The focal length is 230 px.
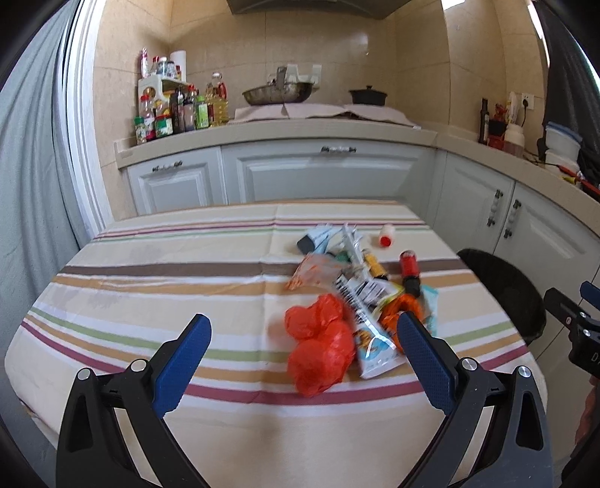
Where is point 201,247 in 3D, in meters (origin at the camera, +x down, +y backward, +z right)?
(-0.008, -0.347, -0.164)

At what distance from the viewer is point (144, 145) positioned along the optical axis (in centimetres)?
59.3

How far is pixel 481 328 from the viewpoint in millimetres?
191

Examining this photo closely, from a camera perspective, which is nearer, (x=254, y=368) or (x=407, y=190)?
(x=254, y=368)

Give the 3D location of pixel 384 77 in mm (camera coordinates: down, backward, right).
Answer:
(-1034, -1008, 483)

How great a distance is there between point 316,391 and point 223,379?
80 mm

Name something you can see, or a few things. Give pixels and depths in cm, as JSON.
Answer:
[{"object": "snack wrapper", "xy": [369, 326], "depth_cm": 18.3}, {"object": "crumpled red bag", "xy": [318, 342], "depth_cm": 15.5}]

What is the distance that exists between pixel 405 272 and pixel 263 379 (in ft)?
0.652

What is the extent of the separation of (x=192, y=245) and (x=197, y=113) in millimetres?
755

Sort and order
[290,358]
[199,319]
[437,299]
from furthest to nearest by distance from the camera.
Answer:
[437,299]
[290,358]
[199,319]

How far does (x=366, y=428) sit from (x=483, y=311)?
0.202 m

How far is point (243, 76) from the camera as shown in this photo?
0.949 m

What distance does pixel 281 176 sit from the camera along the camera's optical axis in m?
0.756

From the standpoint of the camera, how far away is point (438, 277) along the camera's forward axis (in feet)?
0.892

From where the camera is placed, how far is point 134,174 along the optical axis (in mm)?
645

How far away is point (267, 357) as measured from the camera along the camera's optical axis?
186 mm

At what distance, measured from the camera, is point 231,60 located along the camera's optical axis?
34.73 inches

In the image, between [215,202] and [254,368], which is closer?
[254,368]
